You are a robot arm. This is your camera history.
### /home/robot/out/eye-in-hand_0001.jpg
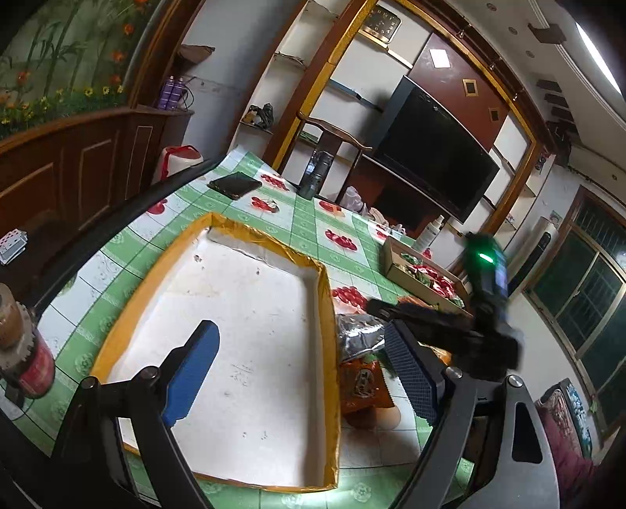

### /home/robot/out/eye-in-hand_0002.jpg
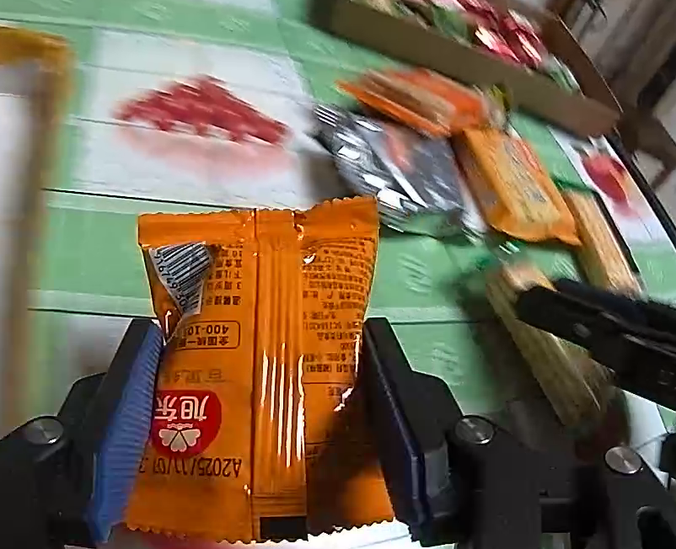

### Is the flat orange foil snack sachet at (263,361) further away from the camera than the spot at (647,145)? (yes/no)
No.

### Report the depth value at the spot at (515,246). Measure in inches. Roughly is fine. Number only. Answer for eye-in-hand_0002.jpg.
12

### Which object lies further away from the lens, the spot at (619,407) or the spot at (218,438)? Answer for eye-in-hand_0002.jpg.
spot at (619,407)

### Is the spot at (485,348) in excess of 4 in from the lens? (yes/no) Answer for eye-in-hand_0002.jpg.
Yes.

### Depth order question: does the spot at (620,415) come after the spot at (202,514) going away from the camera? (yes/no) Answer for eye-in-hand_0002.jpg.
Yes.

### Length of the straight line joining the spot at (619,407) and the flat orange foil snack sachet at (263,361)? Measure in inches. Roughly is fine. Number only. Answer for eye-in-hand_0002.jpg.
10

